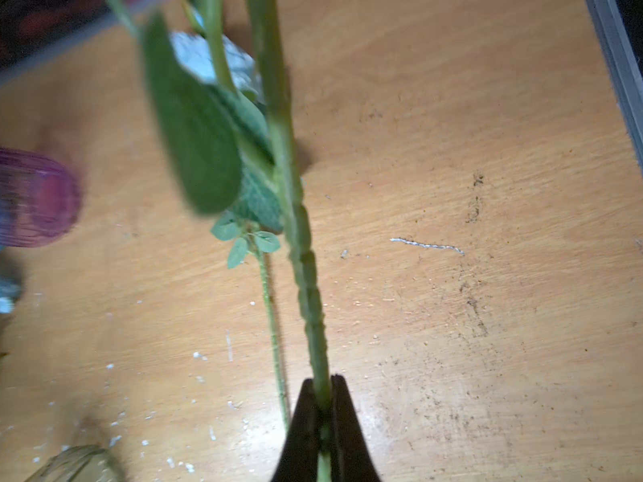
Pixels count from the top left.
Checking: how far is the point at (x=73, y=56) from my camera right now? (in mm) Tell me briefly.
The distance from the camera to the point at (x=73, y=56) is 338 millimeters.

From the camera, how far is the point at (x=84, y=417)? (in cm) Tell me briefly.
The range from the camera to the point at (x=84, y=417) is 31.9 centimeters.

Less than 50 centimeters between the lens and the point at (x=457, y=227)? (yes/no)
yes

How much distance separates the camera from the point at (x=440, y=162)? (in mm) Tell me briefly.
From the lens, the point at (x=440, y=162) is about 247 millimeters away.

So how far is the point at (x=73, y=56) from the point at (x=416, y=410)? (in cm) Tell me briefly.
A string stretched from the point at (x=73, y=56) to the point at (x=416, y=410) would measure 55.3 centimeters.

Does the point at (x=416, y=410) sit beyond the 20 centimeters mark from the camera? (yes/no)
yes

